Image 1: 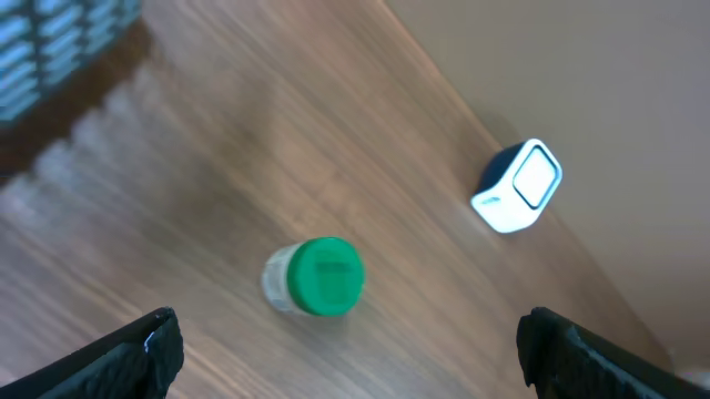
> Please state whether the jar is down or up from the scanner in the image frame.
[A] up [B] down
B
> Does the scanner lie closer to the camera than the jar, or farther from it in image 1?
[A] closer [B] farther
B
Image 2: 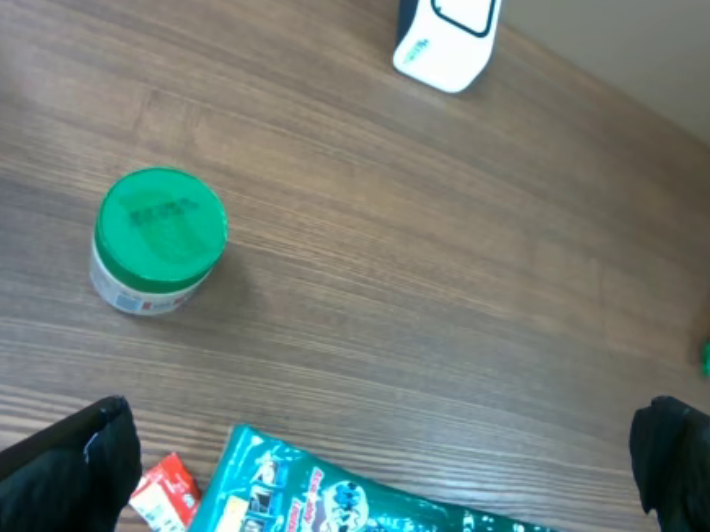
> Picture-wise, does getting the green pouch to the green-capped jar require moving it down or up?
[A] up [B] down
A
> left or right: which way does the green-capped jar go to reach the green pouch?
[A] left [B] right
B
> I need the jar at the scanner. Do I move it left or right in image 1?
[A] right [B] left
A
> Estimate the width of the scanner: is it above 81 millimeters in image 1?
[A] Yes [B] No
A
